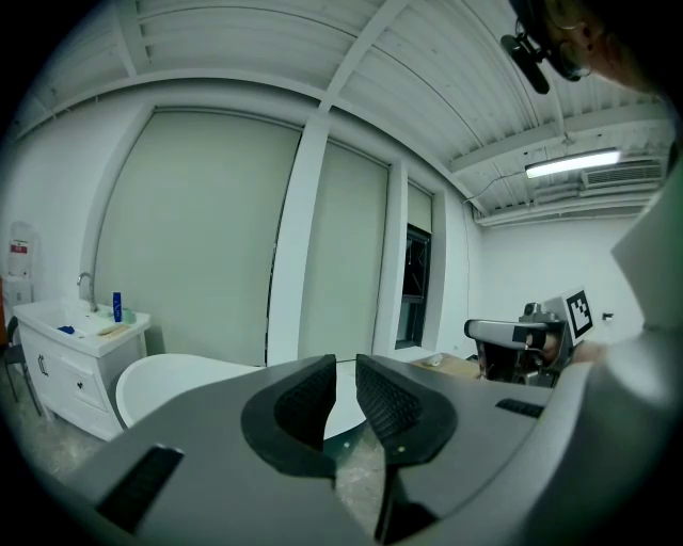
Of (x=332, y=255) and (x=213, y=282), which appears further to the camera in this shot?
(x=332, y=255)

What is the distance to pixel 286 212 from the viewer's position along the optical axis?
3.303ft

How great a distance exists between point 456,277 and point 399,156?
1.619 metres

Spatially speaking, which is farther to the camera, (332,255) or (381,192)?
(381,192)

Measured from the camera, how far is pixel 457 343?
1.912 m

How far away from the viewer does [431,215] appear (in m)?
1.932

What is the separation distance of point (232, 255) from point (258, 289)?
0.302 meters

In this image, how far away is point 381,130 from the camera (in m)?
1.316

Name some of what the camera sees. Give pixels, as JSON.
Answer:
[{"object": "bathtub", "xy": [160, 379]}]

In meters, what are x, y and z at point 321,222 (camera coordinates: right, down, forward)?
(-0.174, -0.434, 1.278)

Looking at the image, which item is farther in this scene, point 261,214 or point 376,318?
point 376,318

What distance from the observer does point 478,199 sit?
6.356 ft

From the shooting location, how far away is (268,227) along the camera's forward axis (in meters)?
1.086

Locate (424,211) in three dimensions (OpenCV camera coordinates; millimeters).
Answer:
(1041, -816, 1861)

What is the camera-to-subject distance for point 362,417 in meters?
0.647

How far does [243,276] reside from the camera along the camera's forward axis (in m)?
1.015

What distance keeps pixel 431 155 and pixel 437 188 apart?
20.30 inches

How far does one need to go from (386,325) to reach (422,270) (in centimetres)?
99.8
